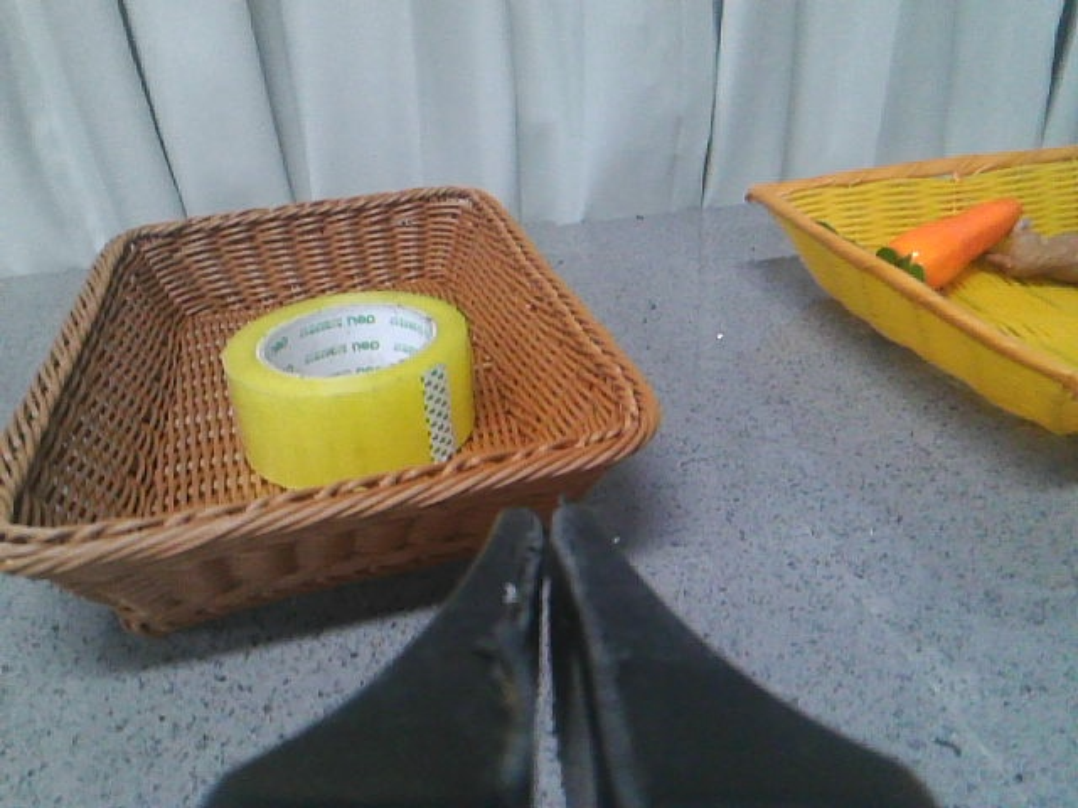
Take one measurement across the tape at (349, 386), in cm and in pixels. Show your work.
Physical size ≈ 10.4 cm
Edge pixels: (233, 409), (471, 360)
Size in pixels = √((471 - 233)² + (409 - 360)²) = 243 px
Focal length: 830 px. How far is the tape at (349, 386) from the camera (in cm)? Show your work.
Distance = focal length × physical size / size in pixels = 830 × 10.4 / 243 = 35.5 cm
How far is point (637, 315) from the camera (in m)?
0.55
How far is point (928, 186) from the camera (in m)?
0.58
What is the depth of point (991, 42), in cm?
74.3
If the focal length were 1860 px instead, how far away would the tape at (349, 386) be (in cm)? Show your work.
Distance = focal length × physical size / size in pixels = 1860 × 10.4 / 243 = 79.6 cm
